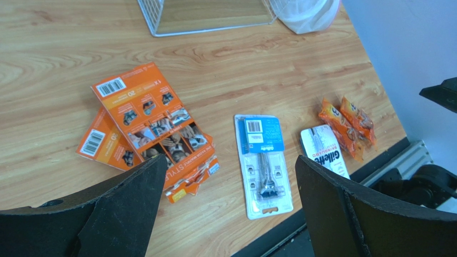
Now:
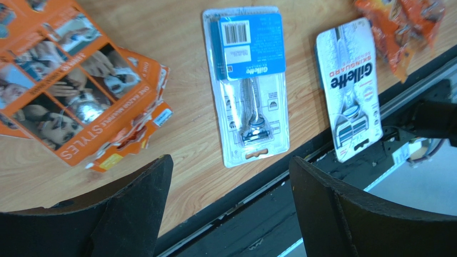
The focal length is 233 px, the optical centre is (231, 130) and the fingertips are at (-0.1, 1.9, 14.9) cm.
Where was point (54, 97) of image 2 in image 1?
[163, 146]
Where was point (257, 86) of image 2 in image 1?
[268, 159]
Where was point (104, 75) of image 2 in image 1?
[189, 137]
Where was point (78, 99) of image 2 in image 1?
[174, 148]
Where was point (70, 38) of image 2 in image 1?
[176, 118]
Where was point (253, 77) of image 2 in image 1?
[265, 152]
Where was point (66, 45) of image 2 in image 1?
[174, 121]
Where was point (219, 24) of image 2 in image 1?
[244, 121]
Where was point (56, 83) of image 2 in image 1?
[165, 138]
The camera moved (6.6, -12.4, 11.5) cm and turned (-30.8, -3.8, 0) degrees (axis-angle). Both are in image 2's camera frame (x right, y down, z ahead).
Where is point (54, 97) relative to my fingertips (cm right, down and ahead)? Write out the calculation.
Same point in image 1: (163, 146)
Lens distortion: small
With the camera's turn undone = (163, 146) rotated by (30.8, 3.8, 0) degrees = (173, 13)
Disparity in x = 173 − 54 = 119 px
Pixels from centre = 173 − 231 = -58 px
Depth = (focal length × move right − pixels from centre × move ahead) ÷ disparity = (233 × 6.6 − (-58) × 11.5) ÷ 119 = (1537.8 − (-667)) ÷ 119 = 2204.8 ÷ 119 = 18.5 cm
Right of the camera ≈ -14.3 cm
Down from the camera ≈ -2.7 cm
From the fingertips = (right, down, depth) − fingertips = (-14.3, -2.7, 18.5) − (-0.1, 1.9, 14.9) = (-14.2, -4.6, 3.6) cm
If I closed now, would that point be between the fingertips? no
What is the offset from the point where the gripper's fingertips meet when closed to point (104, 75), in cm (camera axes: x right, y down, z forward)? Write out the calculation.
Same point in image 1: (189, 137)
Lens distortion: small
With the camera's turn undone = (189, 137) rotated by (30.8, 3.8, 0) degrees = (200, 1)
Disparity in x = 200 − 104 = 96 px
Pixels from centre = 200 − 231 = -31 px
Depth = (focal length × move right − pixels from centre × move ahead) ÷ disparity = (233 × 6.6 − (-31) × 11.5) ÷ 96 = (1537.8 − (-356.5)) ÷ 96 = 1894.3 ÷ 96 = 19.7 cm
Right of the camera ≈ -10.9 cm
Down from the camera ≈ -4.7 cm
From the fingertips = (right, down, depth) − fingertips = (-10.9, -4.7, 19.7) − (-0.1, 1.9, 14.9) = (-10.8, -6.6, 4.8) cm
If I closed now, would that point be between the fingertips? no
